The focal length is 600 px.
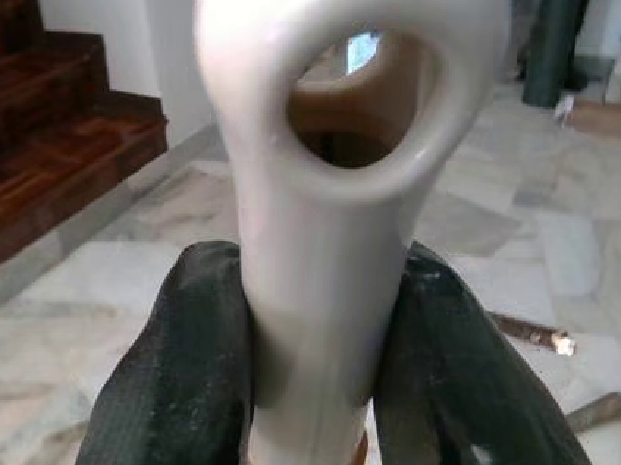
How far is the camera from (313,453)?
9.8 cm

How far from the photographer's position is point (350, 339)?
0.078m

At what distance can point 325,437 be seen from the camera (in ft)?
0.311

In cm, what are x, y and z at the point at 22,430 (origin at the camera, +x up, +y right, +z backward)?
(-35.3, -51.1, -102.4)

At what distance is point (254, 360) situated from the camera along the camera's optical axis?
83 millimetres

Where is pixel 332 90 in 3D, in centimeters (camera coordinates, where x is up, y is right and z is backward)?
(1.7, 0.3, -7.1)

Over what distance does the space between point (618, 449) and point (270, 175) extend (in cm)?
112.7

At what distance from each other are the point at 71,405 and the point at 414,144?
1.150m

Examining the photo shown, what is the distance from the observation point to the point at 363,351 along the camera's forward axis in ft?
0.265

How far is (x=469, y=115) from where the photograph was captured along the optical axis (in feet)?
0.212

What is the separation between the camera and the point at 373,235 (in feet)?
0.220

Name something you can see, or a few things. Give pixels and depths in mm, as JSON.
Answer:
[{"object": "small broom", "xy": [325, 188], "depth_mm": 62}]

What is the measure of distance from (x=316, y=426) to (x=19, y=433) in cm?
110.9

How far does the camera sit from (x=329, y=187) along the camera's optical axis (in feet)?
0.202
